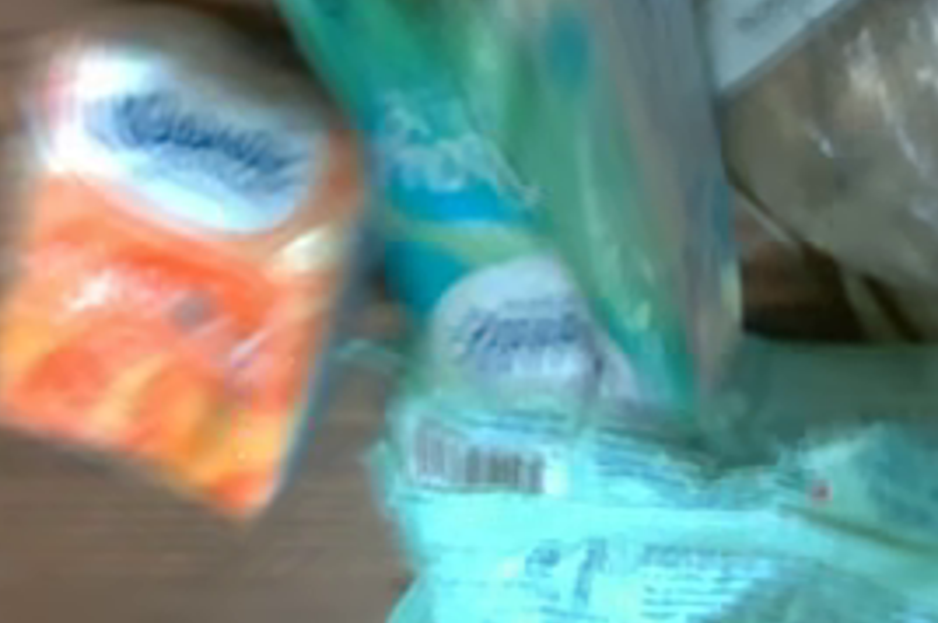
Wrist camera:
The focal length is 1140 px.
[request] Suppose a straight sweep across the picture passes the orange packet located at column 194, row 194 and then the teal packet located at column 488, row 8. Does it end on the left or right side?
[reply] right
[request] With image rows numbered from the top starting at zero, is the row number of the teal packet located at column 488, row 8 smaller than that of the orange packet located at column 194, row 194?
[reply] yes
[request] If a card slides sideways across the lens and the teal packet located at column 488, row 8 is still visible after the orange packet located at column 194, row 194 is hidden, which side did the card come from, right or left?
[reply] left
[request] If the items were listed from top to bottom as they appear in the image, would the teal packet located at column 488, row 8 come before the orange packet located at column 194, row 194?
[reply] yes
